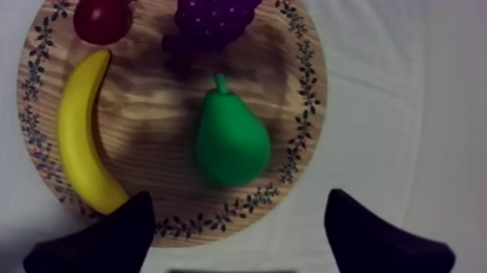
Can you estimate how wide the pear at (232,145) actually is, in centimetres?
5.9 cm.
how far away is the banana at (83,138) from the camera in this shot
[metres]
0.188 m.
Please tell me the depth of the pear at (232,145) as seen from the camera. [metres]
0.210 m.
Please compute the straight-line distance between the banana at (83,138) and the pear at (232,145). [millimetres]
116 mm.
